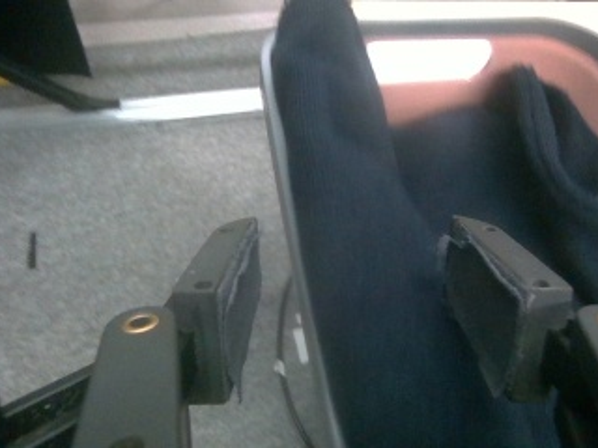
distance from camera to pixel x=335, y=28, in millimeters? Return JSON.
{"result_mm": 166}

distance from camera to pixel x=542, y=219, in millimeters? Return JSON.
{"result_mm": 203}

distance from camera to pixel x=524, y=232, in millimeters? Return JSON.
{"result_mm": 209}

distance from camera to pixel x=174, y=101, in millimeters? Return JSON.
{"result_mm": 1201}

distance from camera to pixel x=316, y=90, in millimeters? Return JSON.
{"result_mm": 151}

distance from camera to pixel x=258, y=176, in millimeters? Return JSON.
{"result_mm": 1097}

